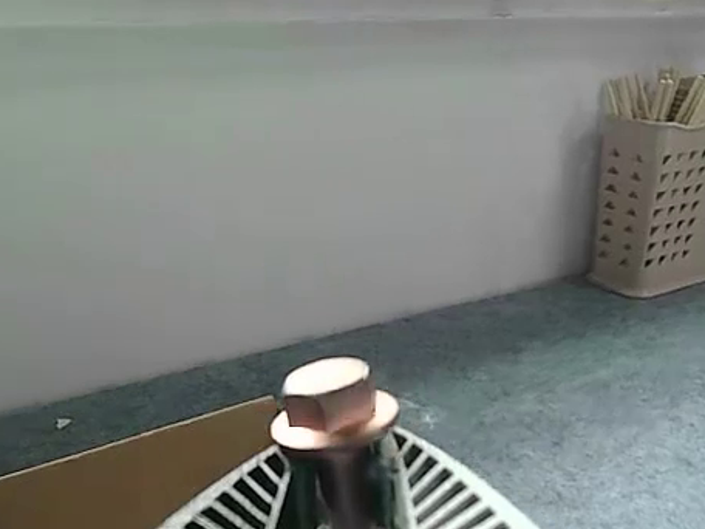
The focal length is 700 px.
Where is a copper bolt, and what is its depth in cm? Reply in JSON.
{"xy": [350, 511], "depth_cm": 11.3}
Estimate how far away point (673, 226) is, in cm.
58.7
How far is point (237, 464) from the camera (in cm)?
36.4
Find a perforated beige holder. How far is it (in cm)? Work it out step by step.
Location: (673, 186)
Edges: (667, 291), (684, 126)
Span in the image = sqrt((684 - 667)^2 + (291 - 126)^2) = 166 px
Actual span ≈ 14.0 cm
Depth = focal length * actual span / span in the image = 700 * 14.0 / 166 = 59.0 cm
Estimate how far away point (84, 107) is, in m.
0.41
